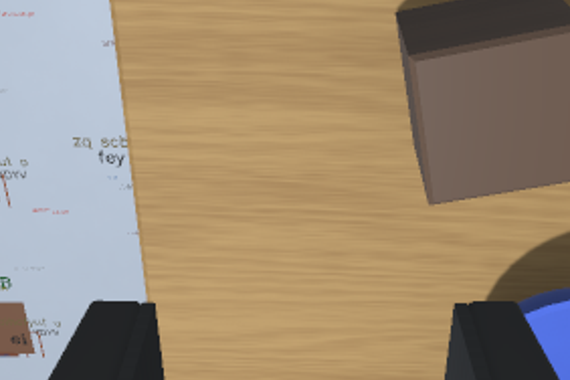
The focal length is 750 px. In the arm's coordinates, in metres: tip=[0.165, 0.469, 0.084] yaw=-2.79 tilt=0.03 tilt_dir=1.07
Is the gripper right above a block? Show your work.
Block: pixel (496, 91)
Going straight down, the gripper lands at: (316, 11)
Offset right in the image ≈ 0.046 m
Offset up in the image ≈ -0.008 m
Image right, in the arm's axes = (cos(yaw), sin(yaw)) = (cos(-2.79), sin(-2.79)) = (-0.939, -0.344)
Image up, in the arm's axes = (-sin(yaw), cos(yaw)) = (0.344, -0.939)
Move = offset right × image right + offset up × image up = 0.046 × (-0.939, -0.344) + (-0.008) × (0.344, -0.939) = (-0.046, -0.008) m
Goal = tip + move = (0.165, 0.469) + (-0.046, -0.008) = (0.119, 0.461) m
Distance to move = √((-0.046)² + (-0.008)²) = 0.047 m
Lined up (within 0.02 m)? 0.047 ≥ 0.02, so no
